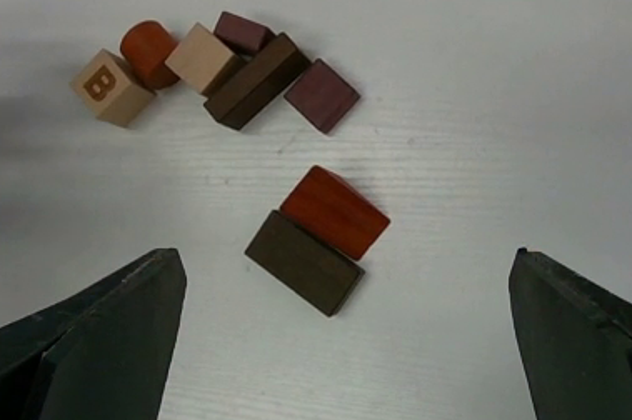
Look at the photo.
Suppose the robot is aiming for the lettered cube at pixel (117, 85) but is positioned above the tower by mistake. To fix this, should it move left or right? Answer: left
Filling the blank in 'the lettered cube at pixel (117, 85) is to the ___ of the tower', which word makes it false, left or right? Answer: right
